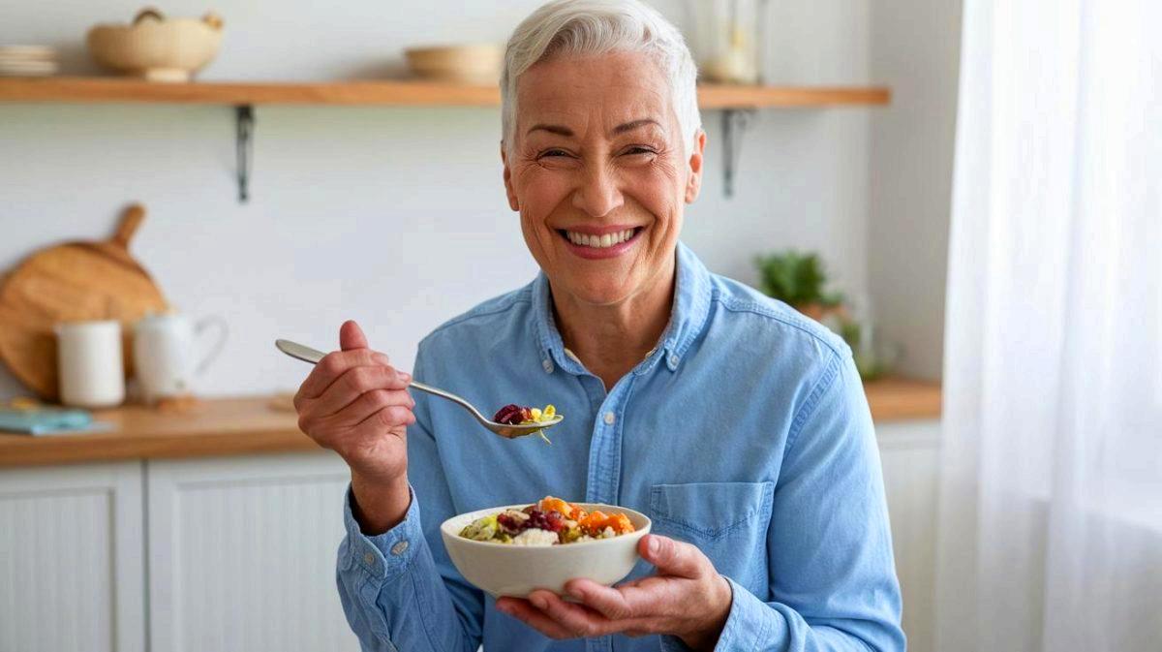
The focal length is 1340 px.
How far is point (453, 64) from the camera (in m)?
3.004
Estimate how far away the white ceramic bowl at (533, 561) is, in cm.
118.6
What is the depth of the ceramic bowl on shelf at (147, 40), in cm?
282.8
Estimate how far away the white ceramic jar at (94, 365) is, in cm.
289.3
